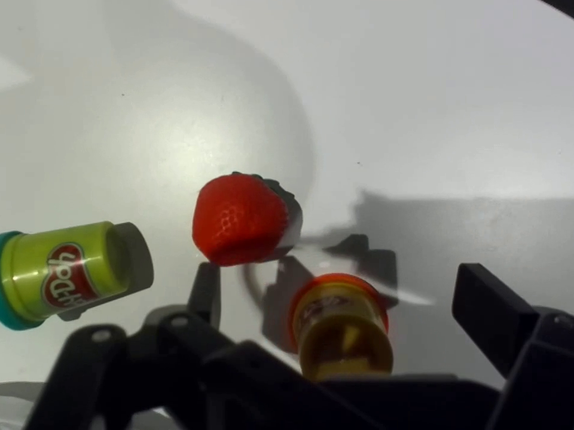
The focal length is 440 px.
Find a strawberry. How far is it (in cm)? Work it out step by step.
Position in the image: (237, 217)
Opposite edges: (193, 219), (287, 219)
Size in pixels = 287 - 193 = 94 px
Actual size ≈ 4.4 cm
Depth = focal length · actual size / size in pixels = 440 · 4.4 / 94 = 20.6 cm
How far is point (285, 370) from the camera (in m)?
0.089
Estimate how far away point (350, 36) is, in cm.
22.2
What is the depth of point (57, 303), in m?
0.214
